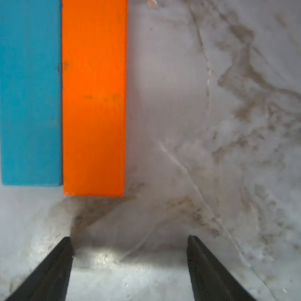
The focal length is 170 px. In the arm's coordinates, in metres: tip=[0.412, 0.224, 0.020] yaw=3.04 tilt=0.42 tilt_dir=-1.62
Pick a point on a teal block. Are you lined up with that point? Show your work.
Teal block: pixel (29, 99)
Going straight down, the gripper lands at: (132, 243)
Gap right in the image ≈ -0.048 m
Gap up in the image ≈ 0.073 m
Image right, in the arm's axes = (cos(yaw), sin(yaw)) = (cos(3.04), sin(3.04)) = (-0.995, 0.101)
Image up, in the arm's axes = (-sin(yaw), cos(yaw)) = (-0.101, -0.995)
Move = gap right * image right + gap up * image up = -0.048 * (-0.995, 0.101) + 0.073 * (-0.101, -0.995) = (0.040, -0.077) m
New position = tip + move = (0.412, 0.224) + (0.040, -0.077) = (0.452, 0.147) m
Length of the move = sqrt(0.040^2 + (-0.077)^2) = 0.087 m
Lined up (within 0.02 m)? 0.087 >= 0.02, so no
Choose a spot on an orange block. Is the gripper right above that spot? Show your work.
Orange block: pixel (93, 104)
Going straight down, the gripper lands at: (132, 243)
Gap right in the image ≈ -0.018 m
Gap up in the image ≈ 0.071 m
Image right, in the arm's axes = (cos(yaw), sin(yaw)) = (cos(3.04), sin(3.04)) = (-0.995, 0.101)
Image up, in the arm's axes = (-sin(yaw), cos(yaw)) = (-0.101, -0.995)
Move = gap right * image right + gap up * image up = -0.018 * (-0.995, 0.101) + 0.071 * (-0.101, -0.995) = (0.011, -0.072) m
New position = tip + move = (0.412, 0.224) + (0.011, -0.072) = (0.423, 0.152) m
Length of the move = sqrt(0.011^2 + (-0.072)^2) = 0.073 m
Lined up (within 0.02 m)? 0.073 >= 0.02, so no
